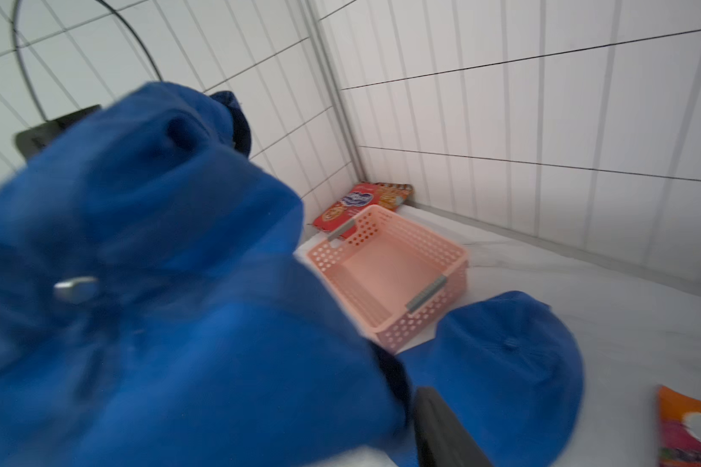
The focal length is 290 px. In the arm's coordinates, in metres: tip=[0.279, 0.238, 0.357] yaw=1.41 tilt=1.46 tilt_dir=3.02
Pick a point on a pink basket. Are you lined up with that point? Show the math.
Pink basket: at (438, 301)
Where the gripper would land if lowered vertically: below the picture
Error right in the picture ≈ 0.072 m
Error up in the picture ≈ 0.302 m
Picture right, in the arm's axes = (cos(yaw), sin(yaw)) = (cos(1.41), sin(1.41)) = (0.160, 0.987)
Picture up, in the arm's axes = (-sin(yaw), cos(yaw)) = (-0.987, 0.160)
Move = error right * picture right + error up * picture up = 0.072 * (0.160, 0.987) + 0.302 * (-0.987, 0.160) = (-0.287, 0.119) m
Target = tip + move = (0.279, 0.238) + (-0.287, 0.119) = (-0.008, 0.357) m
Length of the move = sqrt((-0.287)^2 + 0.119^2) = 0.311 m
Lined up (within 0.02 m)? 0.311 >= 0.02, so no
